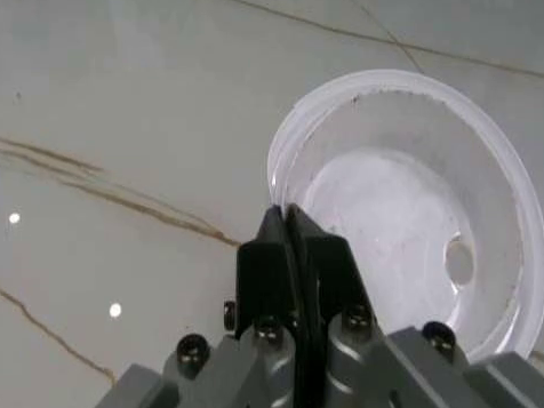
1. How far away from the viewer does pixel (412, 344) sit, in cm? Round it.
8 cm
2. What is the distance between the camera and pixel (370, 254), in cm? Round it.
16 cm
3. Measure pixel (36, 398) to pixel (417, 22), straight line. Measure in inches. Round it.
20 in
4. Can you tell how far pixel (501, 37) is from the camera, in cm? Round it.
48 cm
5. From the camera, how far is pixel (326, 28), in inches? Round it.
19 in
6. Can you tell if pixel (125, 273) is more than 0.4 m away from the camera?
no
